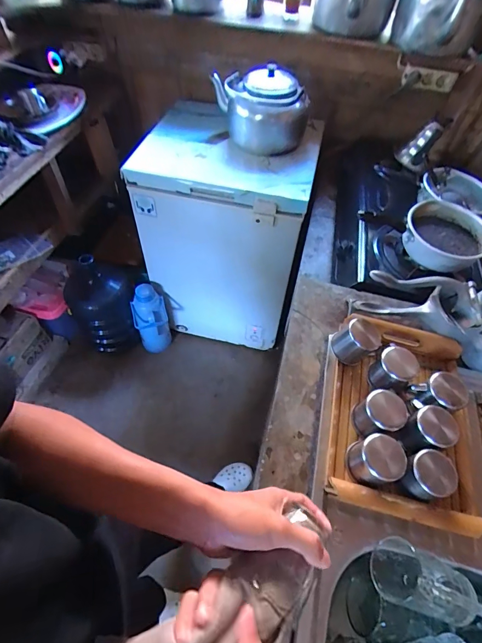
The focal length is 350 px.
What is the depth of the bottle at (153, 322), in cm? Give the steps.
Edge pixels: (142, 283), (157, 353)
Real span: about 31.3 cm
Span in pixels = sqrt((157 - 142)^2 + (353 - 283)^2) = 72 px
Depth = focal length * real span / span in pixels = 350 * 31.3 / 72 = 152.2 cm
